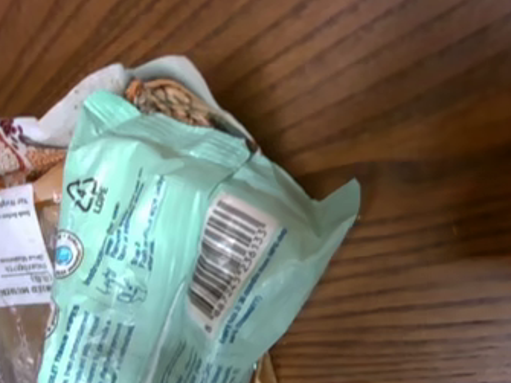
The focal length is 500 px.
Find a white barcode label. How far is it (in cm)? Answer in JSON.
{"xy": [241, 228], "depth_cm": 10.8}
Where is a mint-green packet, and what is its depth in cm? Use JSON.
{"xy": [197, 240], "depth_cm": 11.5}
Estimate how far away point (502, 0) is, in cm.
10.3
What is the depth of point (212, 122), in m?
0.13
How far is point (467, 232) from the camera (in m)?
0.12
